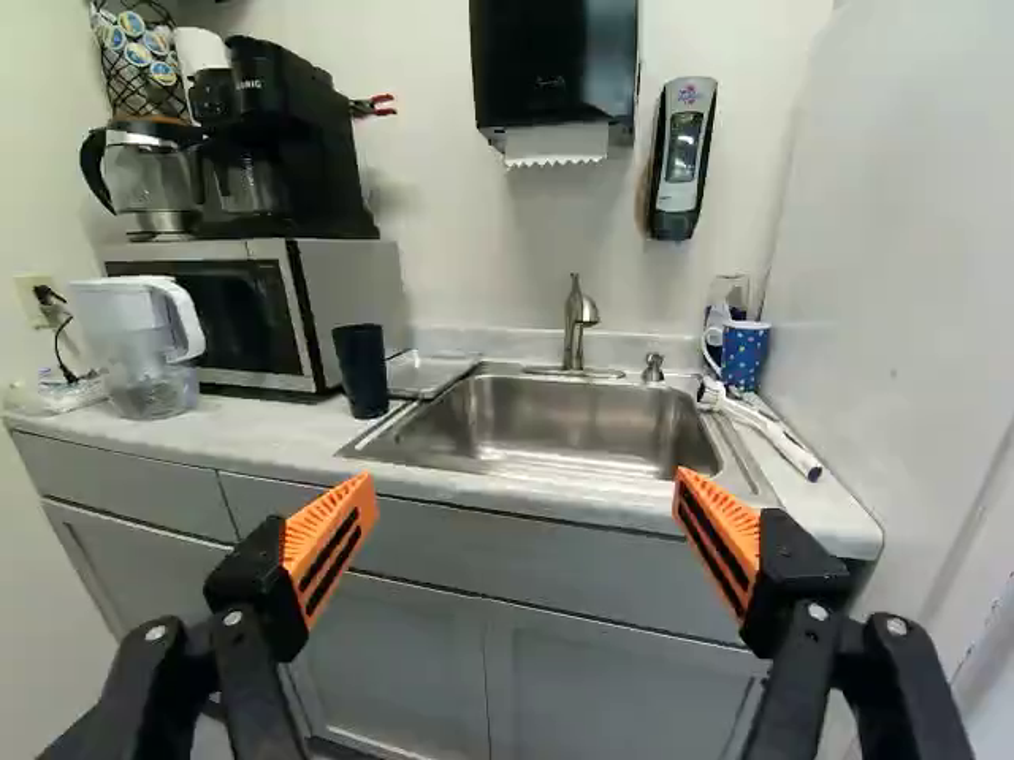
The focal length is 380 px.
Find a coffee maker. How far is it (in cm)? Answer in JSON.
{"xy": [285, 143], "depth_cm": 75.2}
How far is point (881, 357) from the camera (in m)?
0.442
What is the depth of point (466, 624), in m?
0.607
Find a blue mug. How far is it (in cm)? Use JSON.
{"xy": [743, 353], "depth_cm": 78.8}
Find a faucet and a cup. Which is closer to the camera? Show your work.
Faucet: at (574, 330), depth ≈ 89.6 cm
Cup: at (360, 372), depth ≈ 68.8 cm
Compare the depths: 68.8 < 89.6
Answer: cup
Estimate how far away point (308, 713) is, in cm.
86.3
